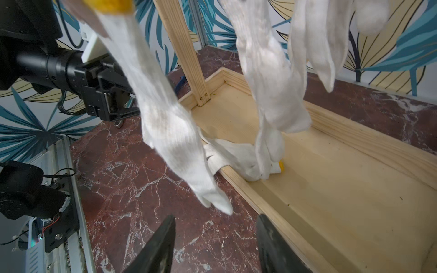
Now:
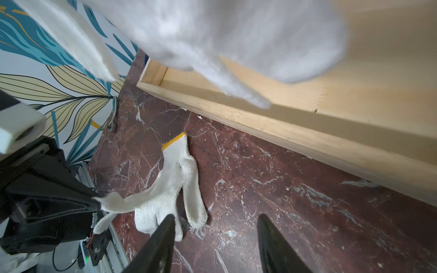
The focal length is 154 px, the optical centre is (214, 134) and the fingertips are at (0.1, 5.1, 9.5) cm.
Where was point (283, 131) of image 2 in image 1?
[269, 212]
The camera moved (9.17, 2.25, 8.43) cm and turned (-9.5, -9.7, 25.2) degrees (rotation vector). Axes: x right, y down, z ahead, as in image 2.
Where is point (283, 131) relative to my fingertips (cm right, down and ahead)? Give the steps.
Same point in image 1: (269, 212)
Lens distortion: small
With the camera's turn undone = (269, 212) rotated by (9.5, 9.7, -25.2) degrees = (320, 152)
Disparity in x = 320 - 283 = 37 px
Pixels from centre = 320 - 214 = 106 px
Depth = (focal length * move right - pixels from centre * move ahead) / disparity = (154 * 9.17 - 106 * 8.43) / 37 = (1412.18 - 893.58) / 37 = 518.6 / 37 = 14.0 cm
Right of the camera = (x - centre x) * depth / focal length = (283 - 214) * 14.0 / 154 = 6.3 cm
Down from the camera = (y - centre y) * depth / focal length = (131 - 134) * 14.0 / 154 = -0.3 cm
Offset = (right, down, depth) - fingertips = (6.3, -0.3, 14.0) - (0.1, 5.1, 9.5) = (6.2, -5.4, 4.5) cm
Between the fingers? no
